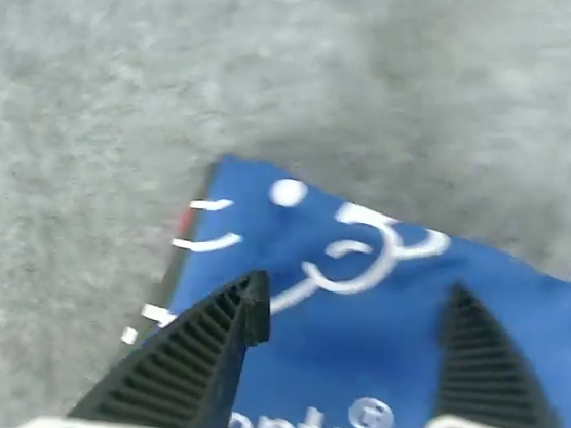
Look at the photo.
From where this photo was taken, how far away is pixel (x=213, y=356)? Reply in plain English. The z-distance from the camera to pixel (x=213, y=356) is 9.8 centimetres.
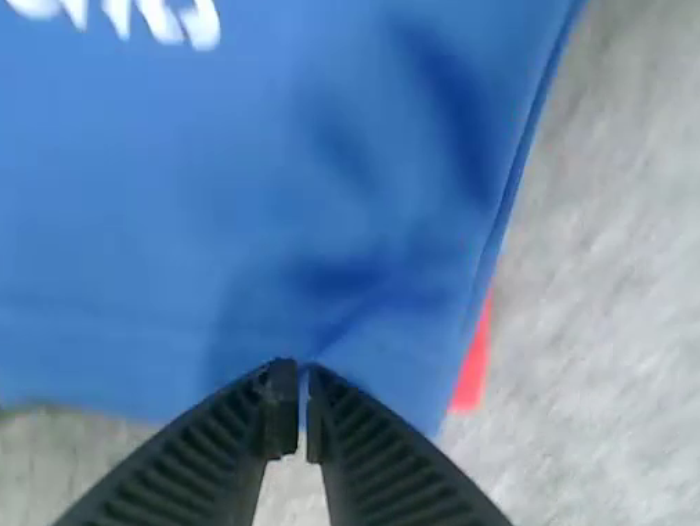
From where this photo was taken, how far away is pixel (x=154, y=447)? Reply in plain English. The z-distance from the camera to pixel (x=154, y=447) is 9.9 centimetres.
